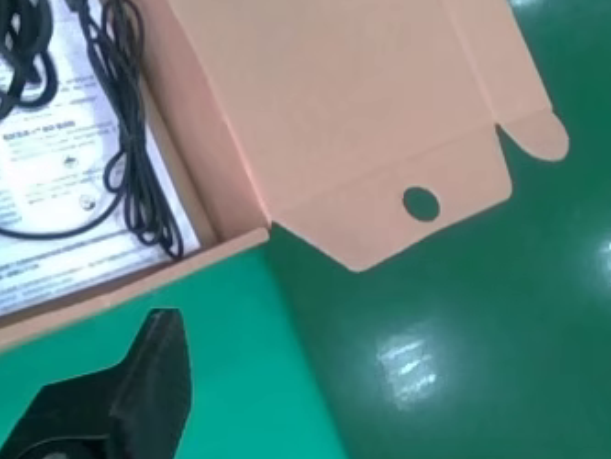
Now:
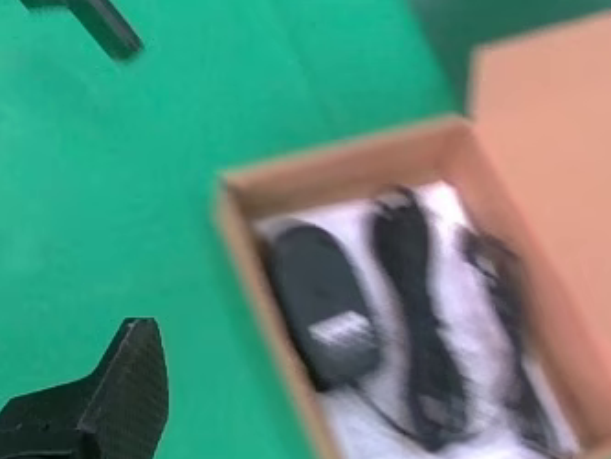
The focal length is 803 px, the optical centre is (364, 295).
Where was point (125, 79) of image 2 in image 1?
out of view
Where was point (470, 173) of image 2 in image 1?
out of view
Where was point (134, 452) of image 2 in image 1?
on the gripper
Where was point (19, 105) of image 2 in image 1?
out of view
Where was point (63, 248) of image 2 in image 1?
out of view
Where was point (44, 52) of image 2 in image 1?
out of view
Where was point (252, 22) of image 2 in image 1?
out of view
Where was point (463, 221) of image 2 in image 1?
out of view
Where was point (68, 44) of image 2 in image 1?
out of view
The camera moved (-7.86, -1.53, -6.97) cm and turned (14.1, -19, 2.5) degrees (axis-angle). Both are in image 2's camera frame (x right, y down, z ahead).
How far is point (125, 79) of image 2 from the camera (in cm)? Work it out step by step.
In image 1: out of view, so can't triangulate
Depth ≈ 56.2 cm
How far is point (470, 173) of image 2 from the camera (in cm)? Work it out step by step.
In image 1: out of view, so can't triangulate
Depth ≈ 56.4 cm
